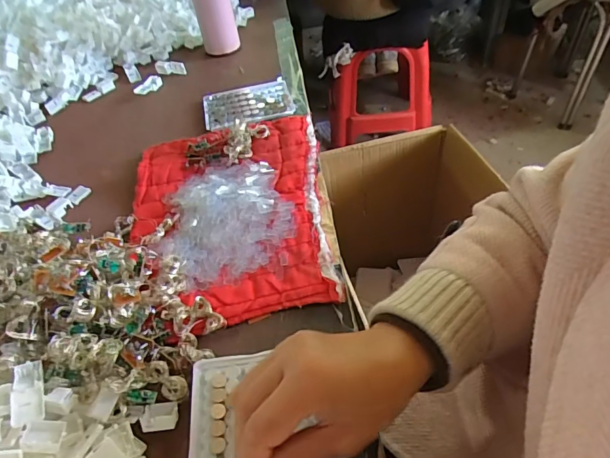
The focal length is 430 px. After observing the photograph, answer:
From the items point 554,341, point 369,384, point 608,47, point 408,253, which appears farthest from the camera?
point 608,47

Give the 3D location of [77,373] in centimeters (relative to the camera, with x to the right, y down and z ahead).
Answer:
(-17.8, 11.3, 33.4)

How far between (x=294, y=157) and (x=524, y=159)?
54.57 inches

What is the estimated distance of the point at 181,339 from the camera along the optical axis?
379 millimetres

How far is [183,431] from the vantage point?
0.334 metres

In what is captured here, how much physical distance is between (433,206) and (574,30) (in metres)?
1.414

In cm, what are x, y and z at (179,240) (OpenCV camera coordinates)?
(-13.5, 1.2, 45.9)

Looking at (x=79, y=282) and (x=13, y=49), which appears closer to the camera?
(x=79, y=282)

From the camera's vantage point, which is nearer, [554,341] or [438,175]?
[554,341]

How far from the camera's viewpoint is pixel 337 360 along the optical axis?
246 millimetres

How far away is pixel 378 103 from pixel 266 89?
141.7 centimetres

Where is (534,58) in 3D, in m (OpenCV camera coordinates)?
(0.951, -0.707, 1.768)

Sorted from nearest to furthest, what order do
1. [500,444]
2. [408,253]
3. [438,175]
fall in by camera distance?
1. [500,444]
2. [438,175]
3. [408,253]

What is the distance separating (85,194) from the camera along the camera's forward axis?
0.544m

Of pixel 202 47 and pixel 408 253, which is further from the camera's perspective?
pixel 408 253

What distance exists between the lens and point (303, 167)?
52.5 cm

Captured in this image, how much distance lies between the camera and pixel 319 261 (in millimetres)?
430

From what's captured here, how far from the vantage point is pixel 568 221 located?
0.711ft

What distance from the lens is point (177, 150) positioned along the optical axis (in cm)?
57.1

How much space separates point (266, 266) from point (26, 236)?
0.228m

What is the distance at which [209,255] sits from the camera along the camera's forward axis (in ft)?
1.453

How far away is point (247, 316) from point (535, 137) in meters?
1.675

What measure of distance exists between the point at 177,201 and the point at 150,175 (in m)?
0.070
